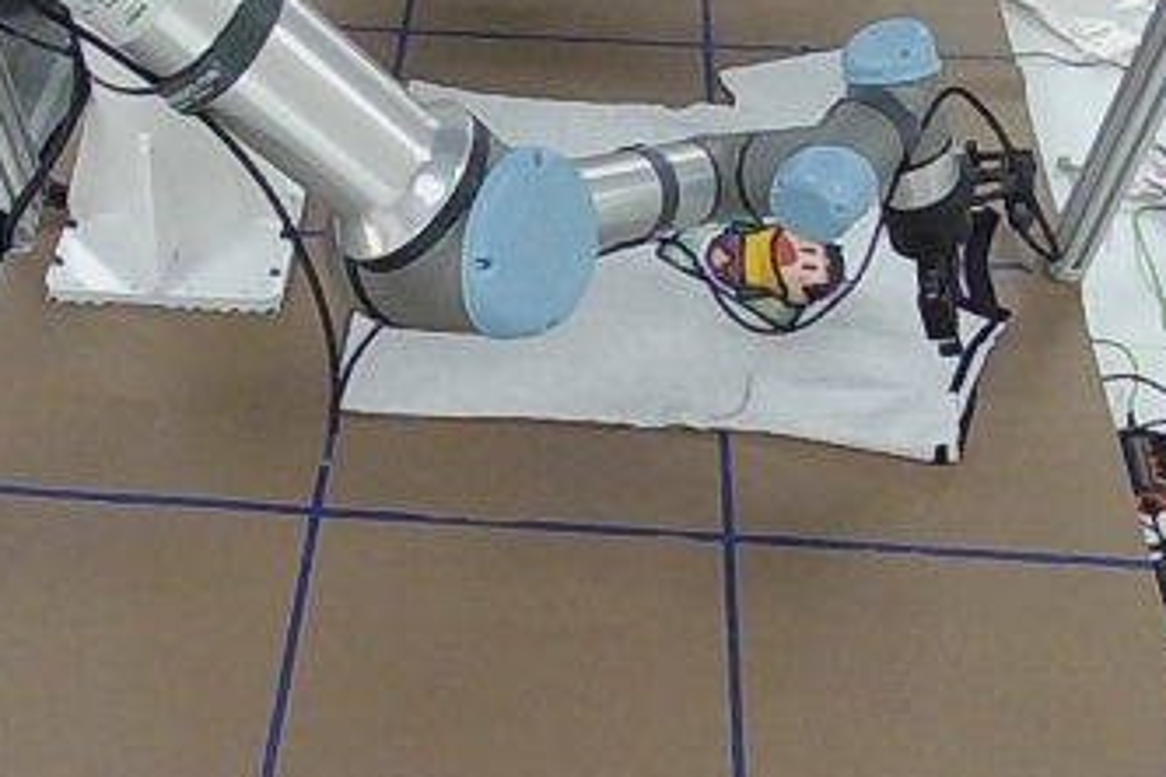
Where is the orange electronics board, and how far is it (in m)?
(1160, 470), 1.380 m
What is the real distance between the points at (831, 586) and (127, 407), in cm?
72.9
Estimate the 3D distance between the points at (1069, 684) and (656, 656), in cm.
36.6
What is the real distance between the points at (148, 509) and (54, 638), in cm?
16.1
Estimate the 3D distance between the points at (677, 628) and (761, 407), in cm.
27.3
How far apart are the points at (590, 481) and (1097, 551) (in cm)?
48.5
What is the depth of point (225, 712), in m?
1.130
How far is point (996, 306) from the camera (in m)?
1.411
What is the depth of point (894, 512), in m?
1.258
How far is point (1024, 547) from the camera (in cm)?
123.2
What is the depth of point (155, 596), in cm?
119.5
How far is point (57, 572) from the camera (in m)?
1.216
